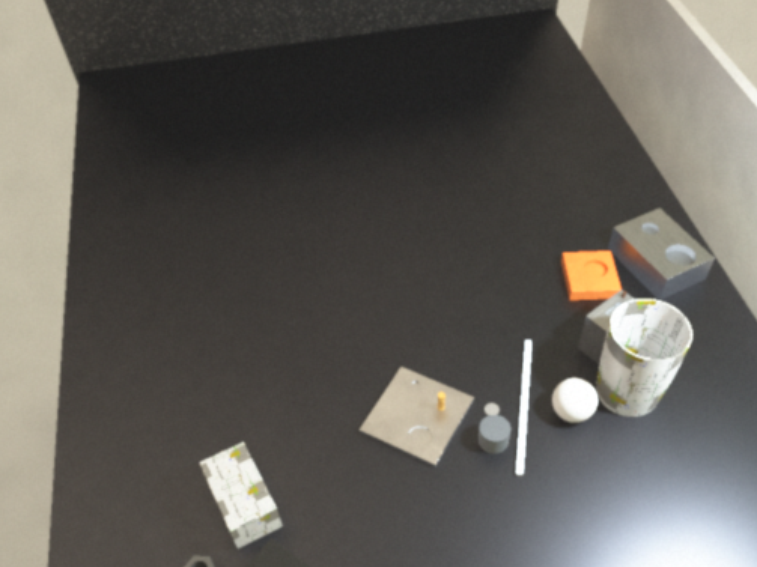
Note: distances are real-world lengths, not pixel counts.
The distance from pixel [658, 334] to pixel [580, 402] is 14cm.
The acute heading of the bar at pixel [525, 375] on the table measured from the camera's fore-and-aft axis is 12°.
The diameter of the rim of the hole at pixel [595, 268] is 4cm.
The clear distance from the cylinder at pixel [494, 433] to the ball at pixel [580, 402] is 7cm.
